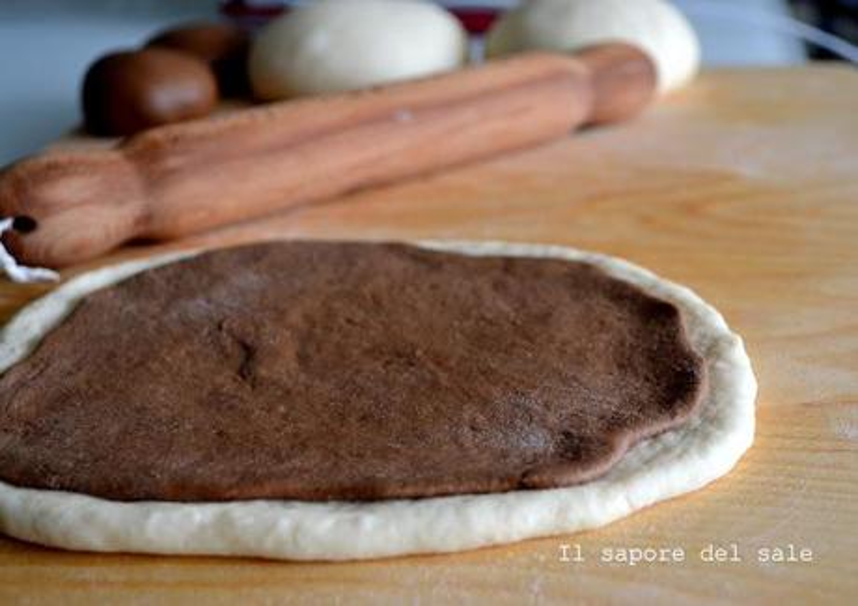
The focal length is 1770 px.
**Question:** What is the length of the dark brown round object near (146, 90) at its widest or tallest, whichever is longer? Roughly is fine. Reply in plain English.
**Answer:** The actual length of the dark brown round object near (146, 90) is close to 6 cm.

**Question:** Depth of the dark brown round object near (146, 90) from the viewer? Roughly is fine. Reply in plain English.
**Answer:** The dark brown round object near (146, 90) lies at roughly 84 cm from the camera.

